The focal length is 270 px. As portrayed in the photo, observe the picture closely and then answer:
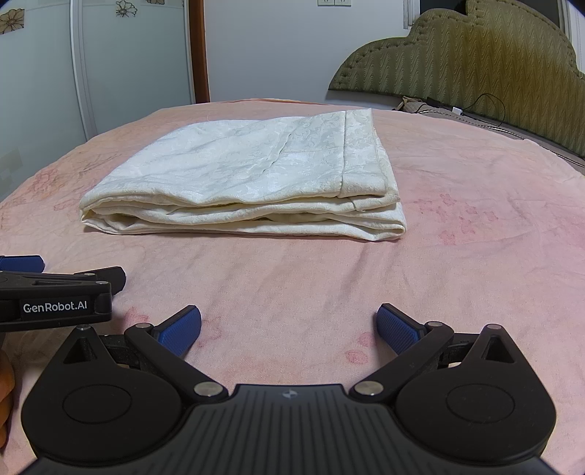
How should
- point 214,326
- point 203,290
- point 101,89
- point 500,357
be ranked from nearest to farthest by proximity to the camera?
point 500,357
point 214,326
point 203,290
point 101,89

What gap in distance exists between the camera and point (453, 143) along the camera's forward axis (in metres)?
0.41

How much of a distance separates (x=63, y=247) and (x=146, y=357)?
0.691ft

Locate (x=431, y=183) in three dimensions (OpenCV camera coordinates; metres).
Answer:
(0.161, -0.072, 0.277)

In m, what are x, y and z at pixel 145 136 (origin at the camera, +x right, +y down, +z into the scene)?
(-0.277, -0.209, 0.435)

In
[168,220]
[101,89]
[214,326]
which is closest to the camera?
[214,326]

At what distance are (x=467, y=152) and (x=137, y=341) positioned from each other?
1.683 ft

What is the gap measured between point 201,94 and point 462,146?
141.9 centimetres

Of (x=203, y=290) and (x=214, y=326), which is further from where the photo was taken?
(x=203, y=290)

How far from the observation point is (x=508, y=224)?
0.21 m

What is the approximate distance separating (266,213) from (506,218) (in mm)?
249

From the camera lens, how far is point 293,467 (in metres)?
0.04

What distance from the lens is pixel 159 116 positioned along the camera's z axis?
568 mm

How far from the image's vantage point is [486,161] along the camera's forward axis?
14.10 inches

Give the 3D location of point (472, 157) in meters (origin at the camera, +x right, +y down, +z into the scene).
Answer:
(0.304, -0.150, 0.366)

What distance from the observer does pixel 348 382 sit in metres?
0.11

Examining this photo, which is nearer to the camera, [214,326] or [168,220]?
[214,326]

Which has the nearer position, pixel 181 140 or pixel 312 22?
pixel 181 140

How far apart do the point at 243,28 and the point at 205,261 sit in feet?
4.92

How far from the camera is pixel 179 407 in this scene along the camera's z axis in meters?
0.05

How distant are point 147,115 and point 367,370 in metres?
1.31

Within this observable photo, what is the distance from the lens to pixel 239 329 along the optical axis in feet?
0.46

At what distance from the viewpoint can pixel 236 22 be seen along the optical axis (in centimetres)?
107.3
